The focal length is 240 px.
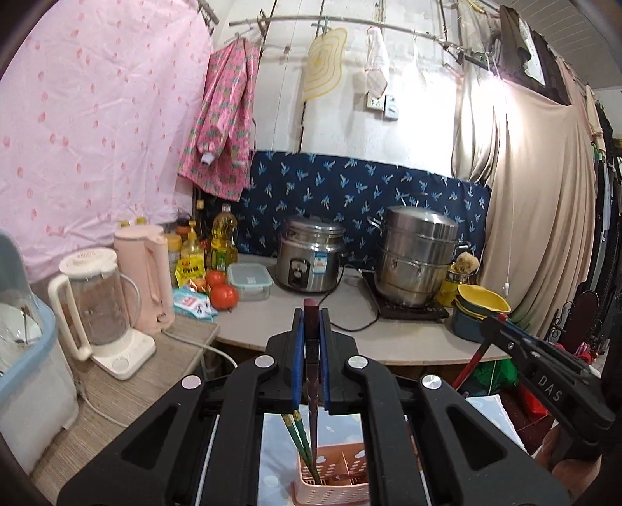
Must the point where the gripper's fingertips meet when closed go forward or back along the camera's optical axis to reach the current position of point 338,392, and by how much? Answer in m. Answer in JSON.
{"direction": "back", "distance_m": 0.064}

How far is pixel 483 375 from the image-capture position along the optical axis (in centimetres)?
71.1

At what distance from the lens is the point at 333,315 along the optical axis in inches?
29.89

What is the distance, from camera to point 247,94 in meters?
0.823

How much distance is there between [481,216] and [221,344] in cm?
121.3

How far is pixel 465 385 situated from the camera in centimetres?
73.4

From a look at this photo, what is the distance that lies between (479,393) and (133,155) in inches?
62.83

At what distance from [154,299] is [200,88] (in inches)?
34.78

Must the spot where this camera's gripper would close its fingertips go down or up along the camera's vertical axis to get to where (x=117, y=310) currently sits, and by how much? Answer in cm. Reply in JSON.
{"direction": "down", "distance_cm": 7.8}

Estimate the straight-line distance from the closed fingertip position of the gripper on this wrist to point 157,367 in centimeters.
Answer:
44.9

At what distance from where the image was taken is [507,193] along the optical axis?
2.534 feet

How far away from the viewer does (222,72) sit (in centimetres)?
76.1

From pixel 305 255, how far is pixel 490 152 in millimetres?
1046

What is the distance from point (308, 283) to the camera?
838 millimetres

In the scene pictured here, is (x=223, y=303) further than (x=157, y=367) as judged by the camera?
Yes

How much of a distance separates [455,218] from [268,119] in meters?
1.031

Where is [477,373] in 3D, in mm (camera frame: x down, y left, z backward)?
(503, -689, -722)

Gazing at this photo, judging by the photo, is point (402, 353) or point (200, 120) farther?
point (200, 120)

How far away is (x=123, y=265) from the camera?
1.303ft

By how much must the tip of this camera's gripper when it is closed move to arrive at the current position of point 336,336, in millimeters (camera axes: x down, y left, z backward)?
(1, -11, 34)

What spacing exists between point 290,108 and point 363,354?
1.104 m

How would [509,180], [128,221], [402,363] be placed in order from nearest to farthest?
1. [402,363]
2. [128,221]
3. [509,180]

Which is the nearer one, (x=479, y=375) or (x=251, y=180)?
(x=479, y=375)

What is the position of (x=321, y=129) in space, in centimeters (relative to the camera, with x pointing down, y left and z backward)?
(-59.7, -5.0, -105.7)

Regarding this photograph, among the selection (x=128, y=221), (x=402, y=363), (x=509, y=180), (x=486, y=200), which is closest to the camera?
(x=402, y=363)

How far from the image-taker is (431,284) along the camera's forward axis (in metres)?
0.744

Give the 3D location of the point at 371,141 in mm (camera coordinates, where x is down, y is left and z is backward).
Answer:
(-545, -297, -1061)
